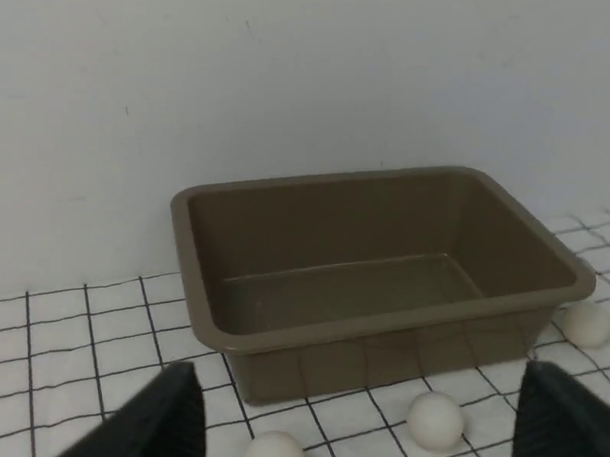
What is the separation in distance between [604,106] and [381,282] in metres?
0.296

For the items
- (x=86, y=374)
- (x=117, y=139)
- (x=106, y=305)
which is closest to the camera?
(x=86, y=374)

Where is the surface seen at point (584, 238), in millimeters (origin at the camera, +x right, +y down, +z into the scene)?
(308, 11, 746)

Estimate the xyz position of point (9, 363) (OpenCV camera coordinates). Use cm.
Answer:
(-23.0, 10.6, 55.4)

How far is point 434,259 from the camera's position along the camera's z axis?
690 mm

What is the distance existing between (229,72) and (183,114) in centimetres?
5.2

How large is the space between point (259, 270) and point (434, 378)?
0.194 m

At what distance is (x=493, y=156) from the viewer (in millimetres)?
692

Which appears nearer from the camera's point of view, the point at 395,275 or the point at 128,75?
the point at 128,75

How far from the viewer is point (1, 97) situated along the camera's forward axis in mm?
539

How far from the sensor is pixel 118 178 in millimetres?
600

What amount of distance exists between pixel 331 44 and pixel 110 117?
191 millimetres

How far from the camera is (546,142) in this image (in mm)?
700

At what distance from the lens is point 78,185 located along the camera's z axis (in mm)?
592

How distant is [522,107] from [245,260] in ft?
1.011

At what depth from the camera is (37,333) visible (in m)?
0.585

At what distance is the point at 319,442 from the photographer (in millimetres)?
490

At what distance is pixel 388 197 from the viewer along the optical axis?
2.105 feet

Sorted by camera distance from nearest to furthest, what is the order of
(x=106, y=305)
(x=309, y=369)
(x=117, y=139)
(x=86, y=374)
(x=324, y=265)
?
(x=309, y=369) → (x=86, y=374) → (x=117, y=139) → (x=106, y=305) → (x=324, y=265)

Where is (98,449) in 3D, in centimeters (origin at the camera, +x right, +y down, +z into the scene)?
(-2.5, 2.7, 8.7)

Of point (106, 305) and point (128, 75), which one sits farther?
point (106, 305)

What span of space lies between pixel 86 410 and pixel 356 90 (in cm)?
34.2

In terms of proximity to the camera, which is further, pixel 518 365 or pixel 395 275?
pixel 395 275
